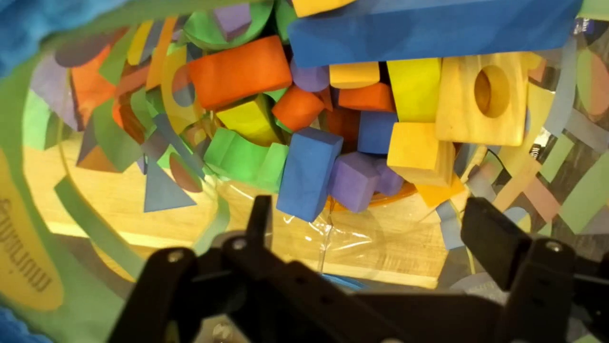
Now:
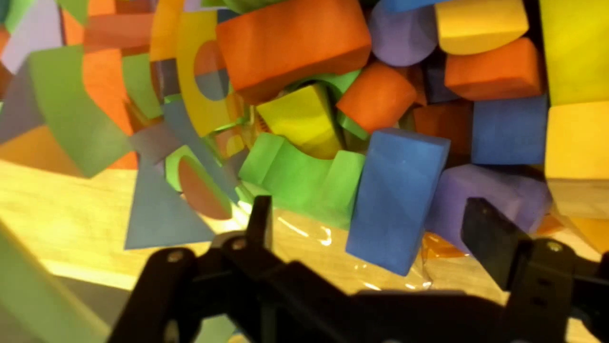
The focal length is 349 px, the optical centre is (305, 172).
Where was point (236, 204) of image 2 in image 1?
[203, 179]
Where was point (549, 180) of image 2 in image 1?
[389, 166]
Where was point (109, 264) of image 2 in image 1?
hidden
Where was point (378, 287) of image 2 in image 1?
[303, 231]
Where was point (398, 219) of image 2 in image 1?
[308, 188]
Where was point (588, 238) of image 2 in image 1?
[424, 197]
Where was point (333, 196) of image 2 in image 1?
[268, 173]
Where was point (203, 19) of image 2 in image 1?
[177, 54]
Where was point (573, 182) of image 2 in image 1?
[401, 168]
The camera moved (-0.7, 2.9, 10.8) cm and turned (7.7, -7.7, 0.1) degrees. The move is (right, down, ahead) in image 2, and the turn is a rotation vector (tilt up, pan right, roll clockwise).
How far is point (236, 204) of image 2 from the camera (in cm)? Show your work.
Same point in image 1: (203, 179)
Lens distortion: small
Corrected for the turn = (203, 179) rotated by (-7.7, 7.7, -0.1) degrees = (252, 226)
Shift in y = 226 - 204 = 22 px
Pixels from centre = 226 - 172 = 54 px
Depth = (focal length × move down - pixels from centre × move ahead) / shift = (349 × 2.9 - 54 × 10.8) / 22 = (1012.1 - 583.2) / 22 = 428.9 / 22 = 19.5 cm
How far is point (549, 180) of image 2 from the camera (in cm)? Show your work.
Same point in image 1: (389, 166)
Lens distortion: small
Corrected for the turn = (389, 166) rotated by (-7.7, 7.7, -0.1) degrees = (441, 214)
Shift in x = 441 - 549 = -108 px
Pixels from centre = 441 - 305 = 136 px
Depth = (focal length × move right - pixels from centre × move ahead) / shift = (349 × (-0.7) - 136 × 10.8) / (-108) = (-244.3 - 1468.8) / (-108) = -1713.1 / (-108) = 15.9 cm
